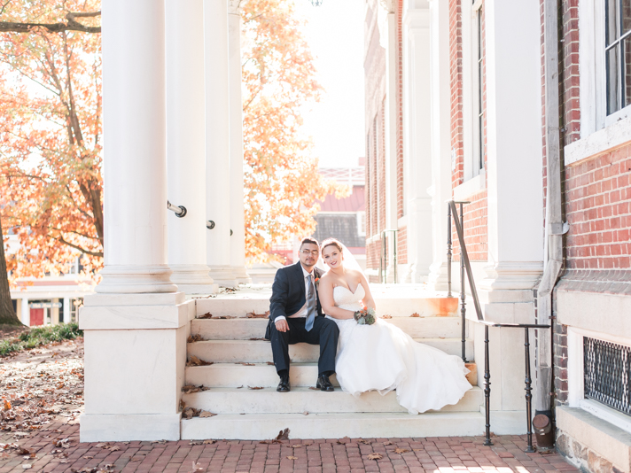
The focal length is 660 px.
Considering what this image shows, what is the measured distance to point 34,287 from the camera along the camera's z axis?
38.4 metres

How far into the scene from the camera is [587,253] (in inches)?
196

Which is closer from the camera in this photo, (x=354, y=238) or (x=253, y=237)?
(x=253, y=237)

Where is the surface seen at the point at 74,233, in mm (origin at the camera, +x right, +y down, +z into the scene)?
(-6694, -86, 18445)

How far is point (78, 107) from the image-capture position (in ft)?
59.0

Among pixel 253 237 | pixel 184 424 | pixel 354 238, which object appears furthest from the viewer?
pixel 354 238

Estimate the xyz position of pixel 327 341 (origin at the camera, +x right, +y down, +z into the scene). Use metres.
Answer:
(0.11, 0.94, 5.91)

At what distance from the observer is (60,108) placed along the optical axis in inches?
683

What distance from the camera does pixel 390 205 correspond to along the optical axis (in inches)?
572

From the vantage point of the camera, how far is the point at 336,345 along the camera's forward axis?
594 cm

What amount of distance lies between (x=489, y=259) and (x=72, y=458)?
3.89 meters

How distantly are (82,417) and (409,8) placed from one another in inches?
334

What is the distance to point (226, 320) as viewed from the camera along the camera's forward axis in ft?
22.2

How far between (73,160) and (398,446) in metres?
12.9

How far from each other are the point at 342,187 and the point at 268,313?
15.9 meters

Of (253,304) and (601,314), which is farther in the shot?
(253,304)

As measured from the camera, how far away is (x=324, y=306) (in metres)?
6.28

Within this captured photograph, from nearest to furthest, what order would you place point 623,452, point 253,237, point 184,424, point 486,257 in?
point 623,452, point 184,424, point 486,257, point 253,237

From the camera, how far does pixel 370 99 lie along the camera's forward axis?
21.0m

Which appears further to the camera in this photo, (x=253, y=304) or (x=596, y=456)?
(x=253, y=304)

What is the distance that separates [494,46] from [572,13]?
765mm

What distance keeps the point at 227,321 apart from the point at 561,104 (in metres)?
3.74

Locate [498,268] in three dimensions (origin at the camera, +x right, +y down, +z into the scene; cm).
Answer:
(161, 29, 580)
